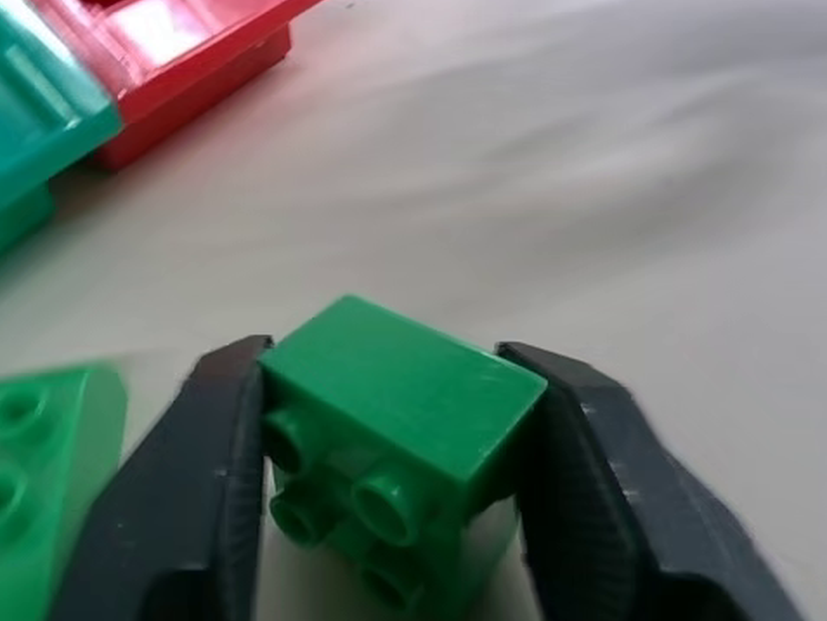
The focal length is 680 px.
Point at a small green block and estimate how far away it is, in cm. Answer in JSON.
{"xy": [403, 422], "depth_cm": 8.3}
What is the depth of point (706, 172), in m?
0.171
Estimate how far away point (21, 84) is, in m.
0.154
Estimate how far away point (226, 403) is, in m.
0.086
